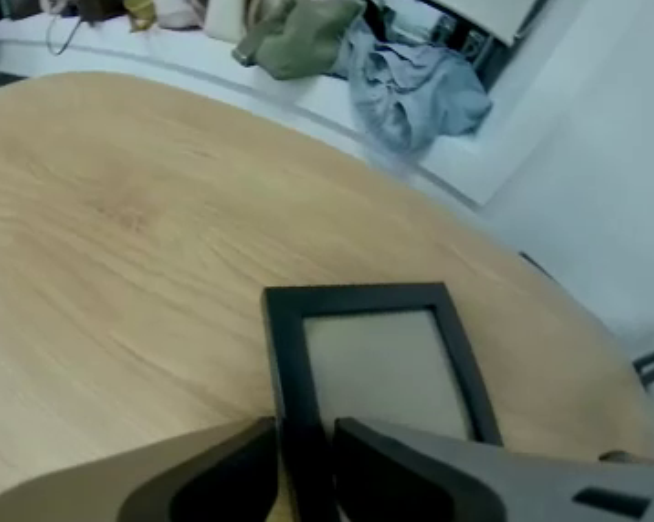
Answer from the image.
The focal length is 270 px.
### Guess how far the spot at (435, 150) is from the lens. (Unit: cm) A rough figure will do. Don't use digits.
Fifty-nine centimetres

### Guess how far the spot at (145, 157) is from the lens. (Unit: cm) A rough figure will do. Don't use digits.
Seventeen centimetres

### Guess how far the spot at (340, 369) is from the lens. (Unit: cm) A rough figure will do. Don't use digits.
Twelve centimetres

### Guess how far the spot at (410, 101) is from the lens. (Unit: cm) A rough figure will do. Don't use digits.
Fifty-one centimetres

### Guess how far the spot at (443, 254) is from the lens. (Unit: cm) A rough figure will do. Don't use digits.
Twenty-one centimetres

